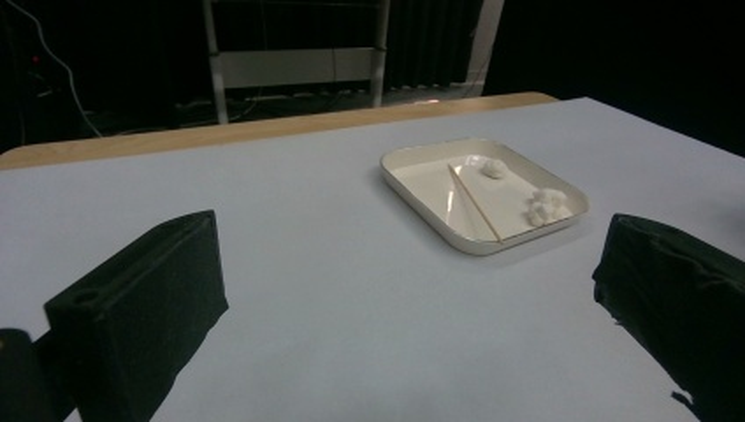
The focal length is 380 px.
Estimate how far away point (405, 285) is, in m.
0.255
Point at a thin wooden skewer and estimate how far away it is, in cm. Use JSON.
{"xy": [455, 176], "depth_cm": 37.9}
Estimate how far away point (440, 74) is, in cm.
259.9
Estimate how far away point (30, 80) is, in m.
1.261
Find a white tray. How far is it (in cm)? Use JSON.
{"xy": [417, 174], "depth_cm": 37.6}
